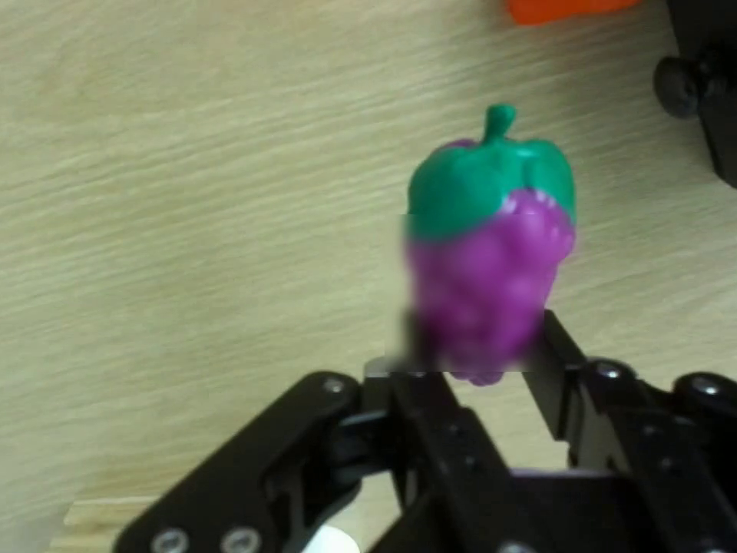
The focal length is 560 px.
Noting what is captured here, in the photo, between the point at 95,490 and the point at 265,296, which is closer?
the point at 265,296

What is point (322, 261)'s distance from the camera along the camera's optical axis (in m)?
0.280

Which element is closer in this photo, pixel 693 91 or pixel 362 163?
pixel 693 91

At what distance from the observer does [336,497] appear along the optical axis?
119mm

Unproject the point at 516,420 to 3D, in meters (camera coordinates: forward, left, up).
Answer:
(0.329, -0.087, -0.085)

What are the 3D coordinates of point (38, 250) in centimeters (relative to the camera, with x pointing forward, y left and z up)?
(28.0, 16.1, 1.3)

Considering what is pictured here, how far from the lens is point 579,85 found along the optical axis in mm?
235

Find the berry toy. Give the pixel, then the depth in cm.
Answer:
(492, 250), 13.0 cm

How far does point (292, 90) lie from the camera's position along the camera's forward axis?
23.9 cm

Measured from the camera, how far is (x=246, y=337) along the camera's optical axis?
30.4 cm

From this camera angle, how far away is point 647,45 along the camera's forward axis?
227mm

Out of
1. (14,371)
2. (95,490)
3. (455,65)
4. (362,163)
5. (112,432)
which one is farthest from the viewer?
(95,490)

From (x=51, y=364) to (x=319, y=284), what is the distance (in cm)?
16.0

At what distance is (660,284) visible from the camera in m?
0.281

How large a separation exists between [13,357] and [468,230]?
0.290 metres

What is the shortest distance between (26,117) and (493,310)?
0.223m

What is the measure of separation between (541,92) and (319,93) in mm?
94

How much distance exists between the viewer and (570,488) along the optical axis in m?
0.092
